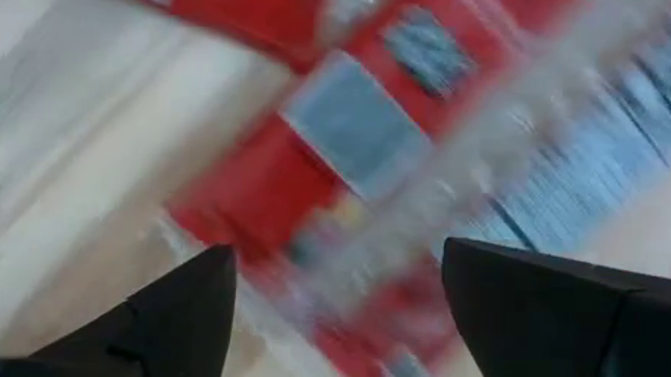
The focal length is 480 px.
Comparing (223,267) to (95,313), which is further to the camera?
(95,313)

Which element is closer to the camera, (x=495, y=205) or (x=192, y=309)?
(x=192, y=309)

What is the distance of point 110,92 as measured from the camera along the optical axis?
14.8 cm

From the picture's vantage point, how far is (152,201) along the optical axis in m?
0.154

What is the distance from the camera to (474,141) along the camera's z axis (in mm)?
158

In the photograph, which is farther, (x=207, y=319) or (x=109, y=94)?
(x=109, y=94)

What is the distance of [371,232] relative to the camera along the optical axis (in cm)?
15.6

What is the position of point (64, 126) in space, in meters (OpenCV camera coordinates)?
(-0.087, -0.020, 0.146)

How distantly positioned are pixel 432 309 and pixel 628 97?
0.318ft

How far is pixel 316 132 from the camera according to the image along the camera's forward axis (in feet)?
0.489

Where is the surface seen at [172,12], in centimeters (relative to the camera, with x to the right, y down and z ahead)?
(-5.0, -5.4, 14.1)

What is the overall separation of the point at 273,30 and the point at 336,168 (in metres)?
0.047

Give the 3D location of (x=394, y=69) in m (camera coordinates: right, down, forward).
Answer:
(0.018, -0.037, 0.151)

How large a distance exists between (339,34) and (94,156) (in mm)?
89

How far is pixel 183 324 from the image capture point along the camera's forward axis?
0.074 meters

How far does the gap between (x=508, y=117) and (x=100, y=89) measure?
5.19 inches

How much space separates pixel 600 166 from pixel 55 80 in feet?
0.594

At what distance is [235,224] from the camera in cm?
14.8

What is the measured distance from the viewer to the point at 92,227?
0.151m

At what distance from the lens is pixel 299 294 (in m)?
0.156

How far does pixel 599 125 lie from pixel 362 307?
9.9cm
